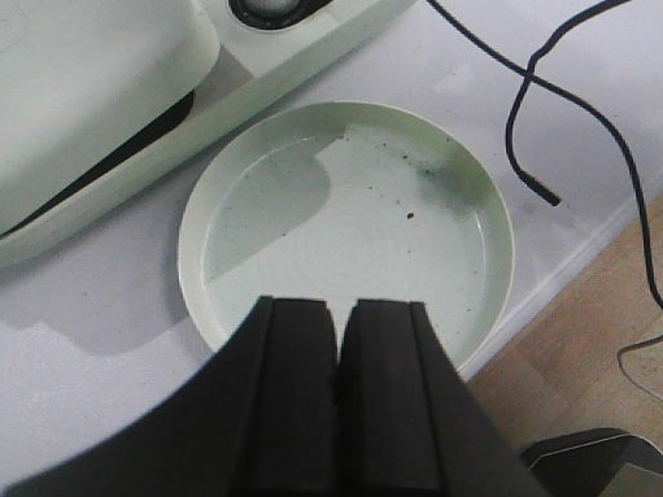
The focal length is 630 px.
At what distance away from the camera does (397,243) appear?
368 millimetres

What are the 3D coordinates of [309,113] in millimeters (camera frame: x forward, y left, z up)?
(387, 14, 83)

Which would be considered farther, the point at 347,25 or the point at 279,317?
the point at 347,25

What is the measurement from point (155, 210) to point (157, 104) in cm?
8.9

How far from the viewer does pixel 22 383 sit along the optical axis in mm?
344

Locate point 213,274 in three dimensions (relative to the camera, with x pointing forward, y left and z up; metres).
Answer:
(0.362, 0.067, -0.014)

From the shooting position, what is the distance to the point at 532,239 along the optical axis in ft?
1.22

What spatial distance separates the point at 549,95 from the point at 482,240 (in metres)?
0.12

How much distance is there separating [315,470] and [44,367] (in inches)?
12.40

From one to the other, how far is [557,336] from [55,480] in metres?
1.16

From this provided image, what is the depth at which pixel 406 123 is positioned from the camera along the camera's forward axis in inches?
15.24

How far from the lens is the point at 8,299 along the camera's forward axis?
362mm

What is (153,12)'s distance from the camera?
0.966 feet

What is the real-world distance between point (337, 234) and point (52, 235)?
152mm

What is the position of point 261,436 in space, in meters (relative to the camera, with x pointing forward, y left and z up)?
(0.078, 0.008, -0.022)

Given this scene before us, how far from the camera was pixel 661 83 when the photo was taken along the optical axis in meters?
0.41

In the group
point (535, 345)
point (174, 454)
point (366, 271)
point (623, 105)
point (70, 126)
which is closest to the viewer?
point (174, 454)

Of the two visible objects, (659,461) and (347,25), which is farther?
(659,461)

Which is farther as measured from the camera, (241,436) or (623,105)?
(623,105)

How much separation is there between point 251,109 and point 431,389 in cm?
30.5

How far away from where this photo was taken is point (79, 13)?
11.70 inches

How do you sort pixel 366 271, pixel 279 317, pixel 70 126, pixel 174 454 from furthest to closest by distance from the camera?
pixel 366 271, pixel 70 126, pixel 279 317, pixel 174 454

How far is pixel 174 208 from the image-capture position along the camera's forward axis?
1.257 ft
